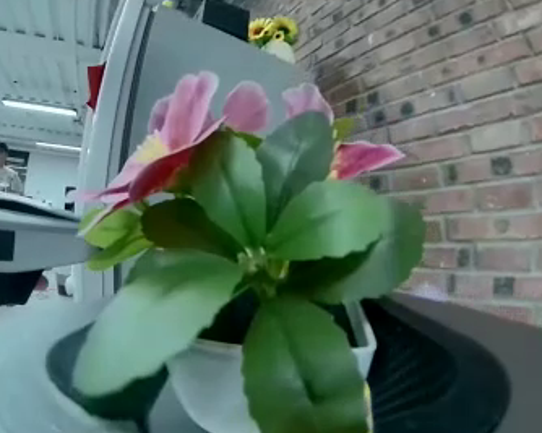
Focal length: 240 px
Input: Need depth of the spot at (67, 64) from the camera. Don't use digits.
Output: two hundred eleven centimetres
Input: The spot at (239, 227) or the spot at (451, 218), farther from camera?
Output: the spot at (451, 218)
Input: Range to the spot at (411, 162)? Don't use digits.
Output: fifty-three centimetres
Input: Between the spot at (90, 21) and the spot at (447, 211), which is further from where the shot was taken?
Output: the spot at (90, 21)
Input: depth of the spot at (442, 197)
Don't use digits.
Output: forty-eight centimetres
